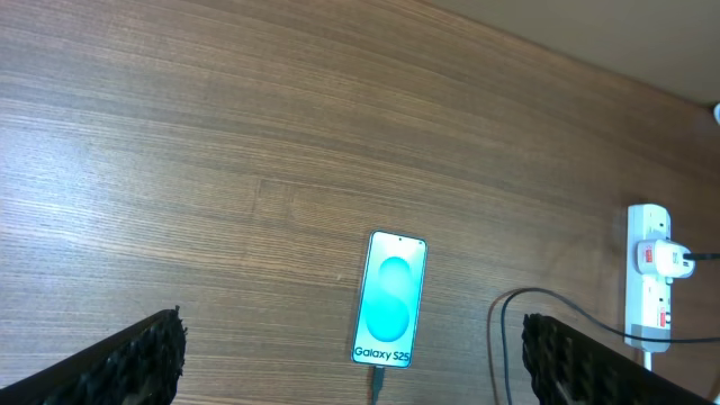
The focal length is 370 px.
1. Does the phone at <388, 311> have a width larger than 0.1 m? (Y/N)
N
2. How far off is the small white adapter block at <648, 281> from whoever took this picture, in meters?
About 0.508 m
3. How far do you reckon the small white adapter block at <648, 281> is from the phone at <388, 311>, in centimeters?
About 38.6 cm
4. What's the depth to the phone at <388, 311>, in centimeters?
About 41.1 cm
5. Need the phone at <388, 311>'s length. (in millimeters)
About 144 mm
